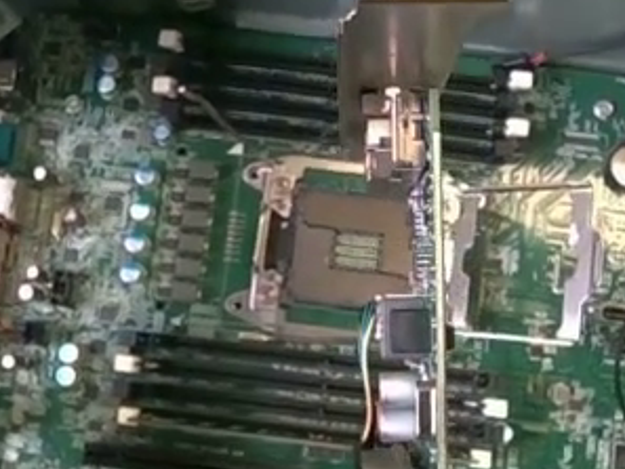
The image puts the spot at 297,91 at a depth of 0.358 metres.
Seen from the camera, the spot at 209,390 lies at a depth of 0.339 metres.
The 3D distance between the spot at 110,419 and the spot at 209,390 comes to 0.044 metres.
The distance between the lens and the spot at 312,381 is 0.340 metres.
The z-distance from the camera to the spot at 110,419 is 0.344 metres.
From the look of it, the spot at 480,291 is 0.347 metres from the camera.
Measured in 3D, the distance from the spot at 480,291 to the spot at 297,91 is 0.115 metres.
